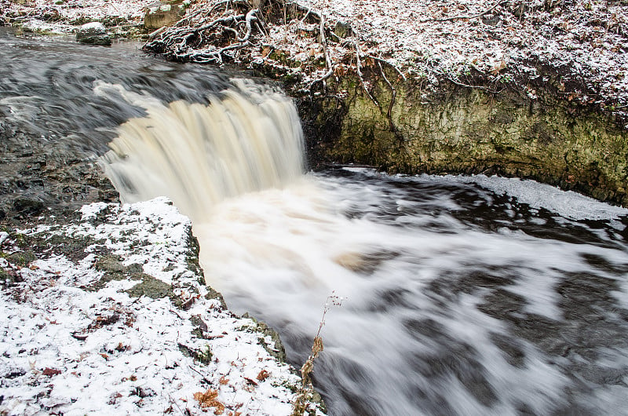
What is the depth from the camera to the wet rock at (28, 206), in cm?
294.3
